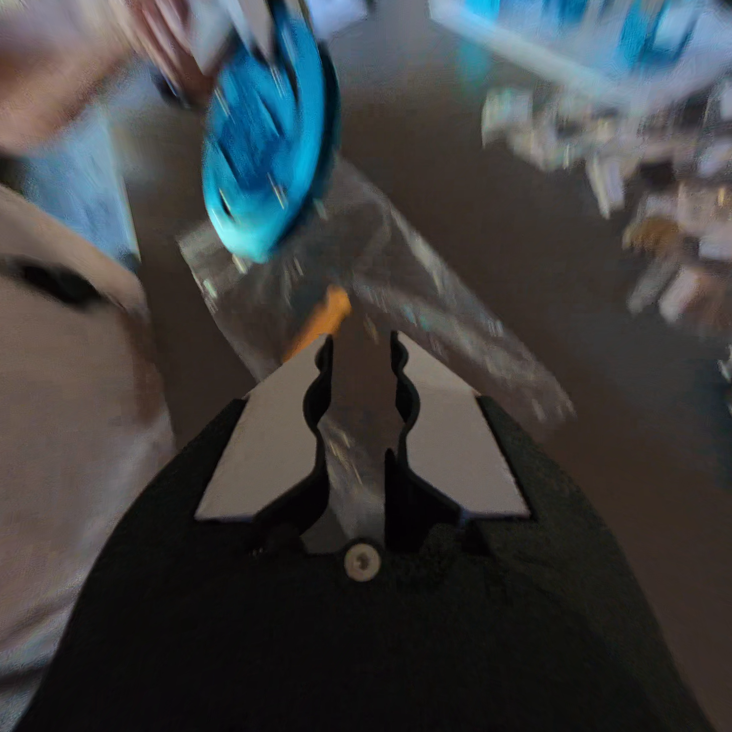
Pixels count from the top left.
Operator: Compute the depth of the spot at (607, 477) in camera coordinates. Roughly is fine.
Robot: about 16cm
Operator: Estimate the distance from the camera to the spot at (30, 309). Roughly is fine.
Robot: about 18cm
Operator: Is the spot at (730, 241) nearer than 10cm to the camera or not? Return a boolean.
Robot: false
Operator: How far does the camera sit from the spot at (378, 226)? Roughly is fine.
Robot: about 26cm
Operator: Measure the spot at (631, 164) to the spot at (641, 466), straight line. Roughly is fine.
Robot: about 22cm
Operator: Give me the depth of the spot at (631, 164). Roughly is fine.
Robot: about 23cm
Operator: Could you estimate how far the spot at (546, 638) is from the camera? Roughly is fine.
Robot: about 4cm
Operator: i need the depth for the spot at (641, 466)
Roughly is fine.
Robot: about 16cm
